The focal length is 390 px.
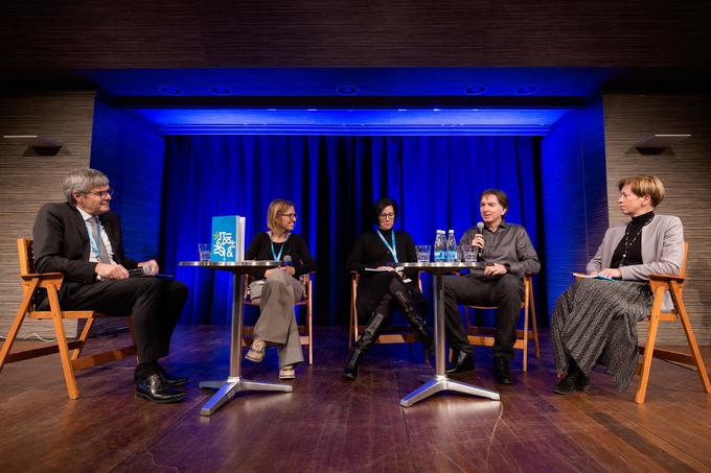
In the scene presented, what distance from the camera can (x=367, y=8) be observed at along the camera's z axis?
3.29m

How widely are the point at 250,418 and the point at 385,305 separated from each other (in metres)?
1.14

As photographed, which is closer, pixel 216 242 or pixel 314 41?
pixel 216 242

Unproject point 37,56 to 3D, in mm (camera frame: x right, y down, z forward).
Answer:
(-3029, -1711, 3680)

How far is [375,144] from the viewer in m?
5.47

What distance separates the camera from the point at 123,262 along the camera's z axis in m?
2.61

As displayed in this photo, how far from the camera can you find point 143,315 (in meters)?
2.09

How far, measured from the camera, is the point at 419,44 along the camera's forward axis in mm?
3549

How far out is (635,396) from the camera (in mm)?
2150

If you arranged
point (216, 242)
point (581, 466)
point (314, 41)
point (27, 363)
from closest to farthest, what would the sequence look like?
point (581, 466) → point (216, 242) → point (27, 363) → point (314, 41)

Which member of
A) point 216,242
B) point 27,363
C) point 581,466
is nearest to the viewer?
point 581,466

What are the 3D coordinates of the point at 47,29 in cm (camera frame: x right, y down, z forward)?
(-276, -186, 347)

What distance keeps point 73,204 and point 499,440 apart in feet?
8.80

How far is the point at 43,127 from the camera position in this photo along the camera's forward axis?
412 cm

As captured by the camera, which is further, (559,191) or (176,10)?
(559,191)

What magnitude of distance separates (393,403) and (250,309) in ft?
12.2

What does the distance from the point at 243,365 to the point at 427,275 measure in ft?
9.35

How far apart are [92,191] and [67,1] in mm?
2087

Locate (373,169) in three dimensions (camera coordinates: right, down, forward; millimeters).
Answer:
(256, -935, 5406)

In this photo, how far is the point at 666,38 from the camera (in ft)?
11.1

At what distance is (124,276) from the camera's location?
2.16 metres

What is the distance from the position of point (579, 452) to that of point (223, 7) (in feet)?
12.6

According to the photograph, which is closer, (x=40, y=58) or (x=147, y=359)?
(x=147, y=359)
